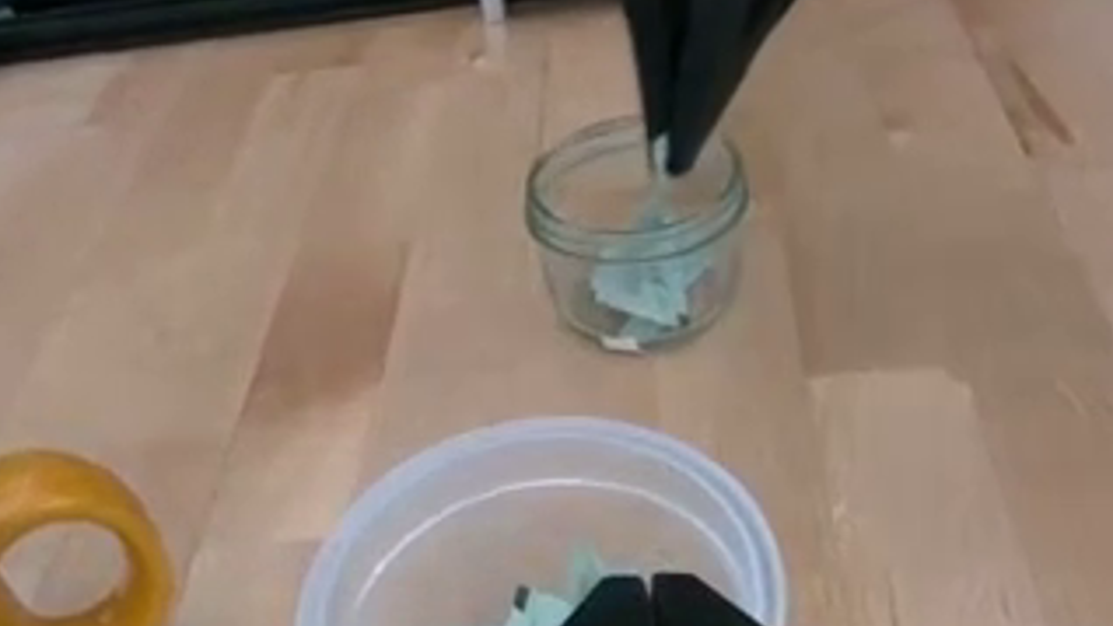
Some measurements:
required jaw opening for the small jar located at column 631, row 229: 6.5 cm
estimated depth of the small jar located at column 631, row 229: 36.0 cm
